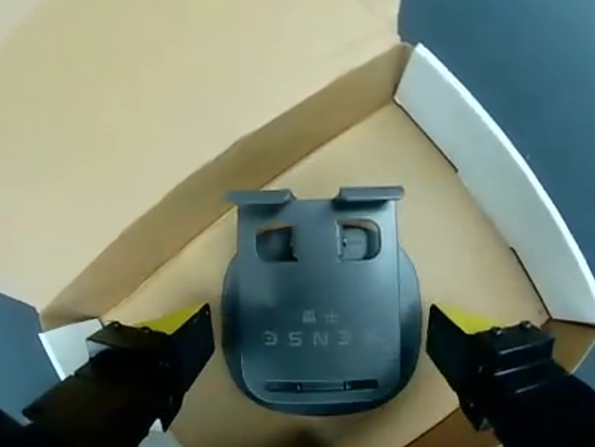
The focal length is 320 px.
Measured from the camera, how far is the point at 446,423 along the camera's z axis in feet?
0.369

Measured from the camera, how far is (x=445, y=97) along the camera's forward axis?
108 mm

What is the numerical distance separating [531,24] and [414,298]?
20.5 centimetres

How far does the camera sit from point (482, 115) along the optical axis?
0.098 m

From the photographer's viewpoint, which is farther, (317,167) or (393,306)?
(317,167)

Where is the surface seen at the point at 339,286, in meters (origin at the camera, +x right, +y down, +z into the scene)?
(0.016, 0.024, 0.114)

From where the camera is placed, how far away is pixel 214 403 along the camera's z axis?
12.9 cm

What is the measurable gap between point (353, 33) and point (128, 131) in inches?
3.62

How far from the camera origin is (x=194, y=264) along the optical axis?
0.136m

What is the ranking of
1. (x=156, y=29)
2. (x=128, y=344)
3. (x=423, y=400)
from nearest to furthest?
(x=128, y=344)
(x=156, y=29)
(x=423, y=400)

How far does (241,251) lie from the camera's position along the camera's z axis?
0.120 meters

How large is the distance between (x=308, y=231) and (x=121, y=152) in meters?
0.077

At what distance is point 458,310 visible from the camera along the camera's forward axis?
9.6 cm

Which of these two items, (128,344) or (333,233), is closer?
(128,344)

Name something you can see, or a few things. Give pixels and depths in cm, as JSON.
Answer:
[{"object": "open lid", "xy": [156, 58], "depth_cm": 10.0}, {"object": "dark metal phone stand", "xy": [320, 325], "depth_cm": 11.3}]

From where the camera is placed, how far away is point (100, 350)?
70mm

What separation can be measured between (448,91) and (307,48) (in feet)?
0.188

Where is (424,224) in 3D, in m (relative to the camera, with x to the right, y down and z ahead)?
(0.056, 0.001, 0.130)
